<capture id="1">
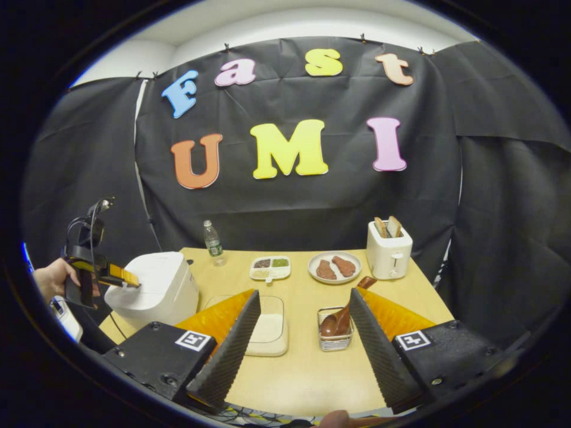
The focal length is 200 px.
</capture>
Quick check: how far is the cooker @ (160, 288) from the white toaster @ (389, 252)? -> roughly 65.3 centimetres
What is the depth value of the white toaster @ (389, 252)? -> It's roughly 51.3 centimetres from the lens.
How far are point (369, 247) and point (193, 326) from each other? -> My estimate is 70.2 centimetres.
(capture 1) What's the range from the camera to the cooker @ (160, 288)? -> 36.0 centimetres, roughly.
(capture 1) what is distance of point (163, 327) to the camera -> Roughly 6.5 centimetres.
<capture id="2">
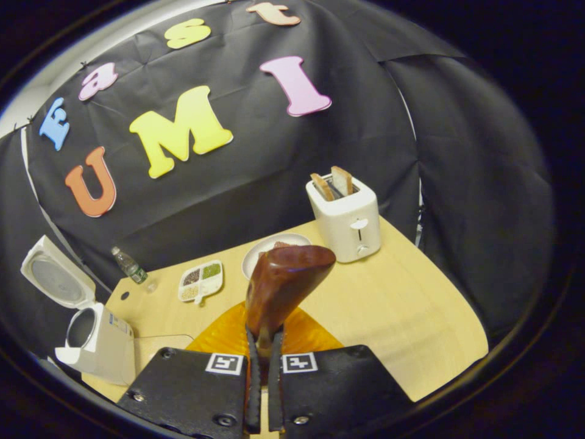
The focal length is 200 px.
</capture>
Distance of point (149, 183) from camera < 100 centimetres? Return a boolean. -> true
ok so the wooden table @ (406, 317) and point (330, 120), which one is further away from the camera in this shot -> Farther: point (330, 120)
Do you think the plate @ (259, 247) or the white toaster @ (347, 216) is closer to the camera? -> The white toaster, by the look of it.
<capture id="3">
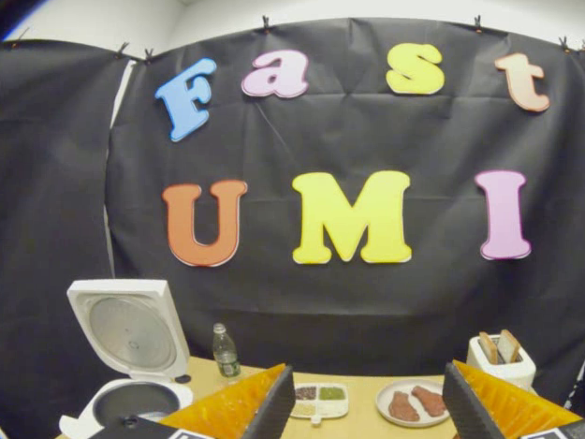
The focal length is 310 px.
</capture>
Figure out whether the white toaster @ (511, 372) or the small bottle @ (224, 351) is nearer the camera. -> Closer: the white toaster
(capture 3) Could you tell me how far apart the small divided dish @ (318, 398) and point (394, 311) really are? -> I'd say 37.6 centimetres.
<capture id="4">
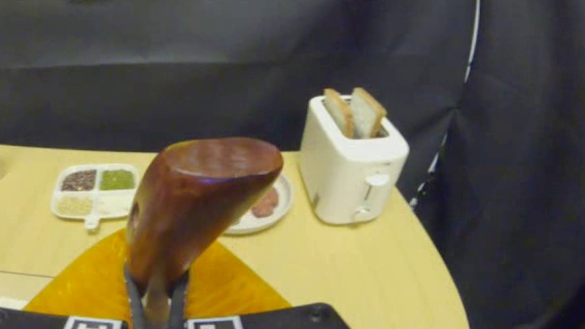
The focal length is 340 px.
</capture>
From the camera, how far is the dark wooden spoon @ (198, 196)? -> About 7.3 centimetres.
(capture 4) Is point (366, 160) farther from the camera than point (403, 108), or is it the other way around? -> Point (403, 108) sits farther back.
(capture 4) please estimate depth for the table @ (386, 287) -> The depth is 46.3 centimetres.
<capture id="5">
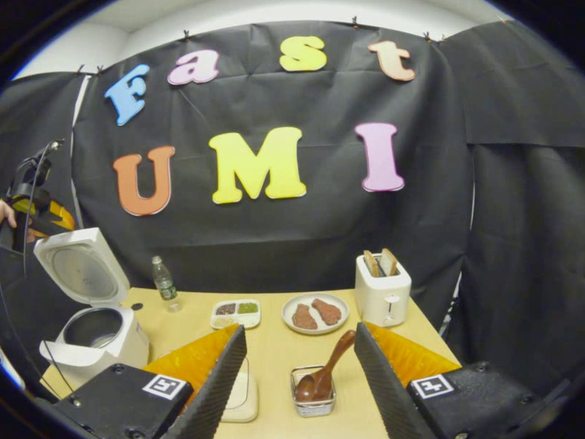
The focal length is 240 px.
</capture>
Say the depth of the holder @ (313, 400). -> Its depth is about 27.6 centimetres.
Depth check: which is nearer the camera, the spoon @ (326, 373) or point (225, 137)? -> The spoon @ (326, 373), I think.
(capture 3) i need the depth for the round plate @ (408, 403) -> Roughly 55.1 centimetres.
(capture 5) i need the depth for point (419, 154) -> Depth: 82.9 centimetres.
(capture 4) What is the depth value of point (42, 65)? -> Roughly 55.1 centimetres from the viewpoint.
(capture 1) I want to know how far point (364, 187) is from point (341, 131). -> ~32.5 centimetres
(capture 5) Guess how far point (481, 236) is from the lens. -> Point (481, 236) sits about 76.5 centimetres away.
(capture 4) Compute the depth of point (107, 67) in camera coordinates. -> Close to 60.9 centimetres.
